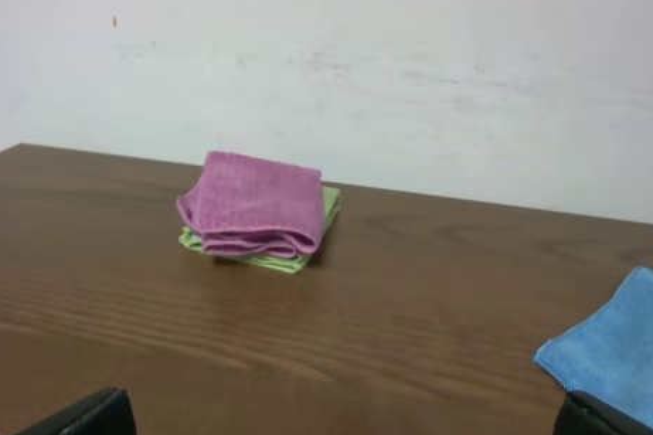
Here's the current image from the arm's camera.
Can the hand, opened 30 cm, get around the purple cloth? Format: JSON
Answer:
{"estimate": true}
